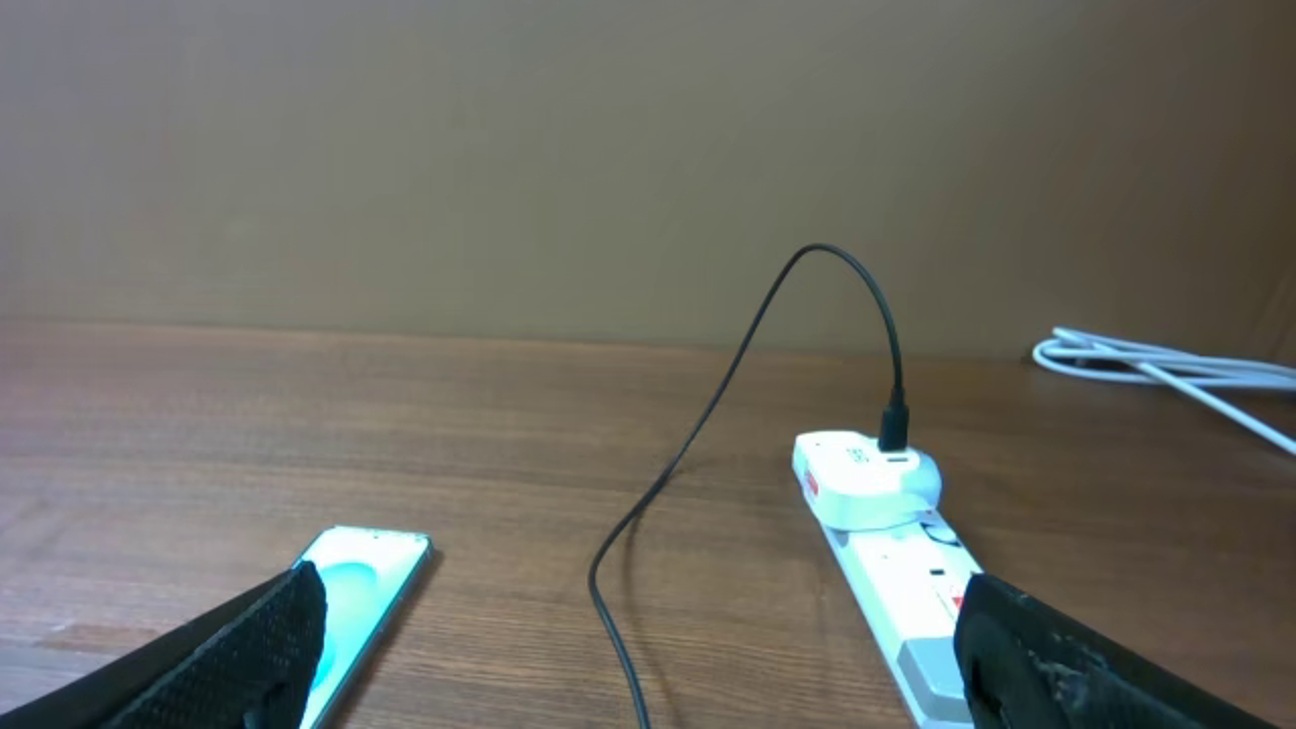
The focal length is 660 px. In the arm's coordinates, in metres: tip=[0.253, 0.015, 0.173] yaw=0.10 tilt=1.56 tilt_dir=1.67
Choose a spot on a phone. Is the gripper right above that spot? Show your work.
Phone: at (371, 559)
Spot straight below the gripper: below the image
Error right in the image ≈ -0.145 m
Error up in the image ≈ 0.205 m
Image right, in the arm's axes = (cos(yaw), sin(yaw)) = (cos(0.10), sin(0.10)) = (0.995, 0.100)
Image up, in the arm's axes = (-sin(yaw), cos(yaw)) = (-0.100, 0.995)
Move = error right × image right + error up × image up = -0.145 × (0.995, 0.100) + 0.205 × (-0.100, 0.995) = (-0.165, 0.189) m
Target = tip + move = (0.253, 0.015) + (-0.165, 0.189) = (0.088, 0.204) m
Length of the move = √((-0.165)² + 0.189²) = 0.251 m
Lined up (within 0.02 m)? 0.251 ≥ 0.02, so no
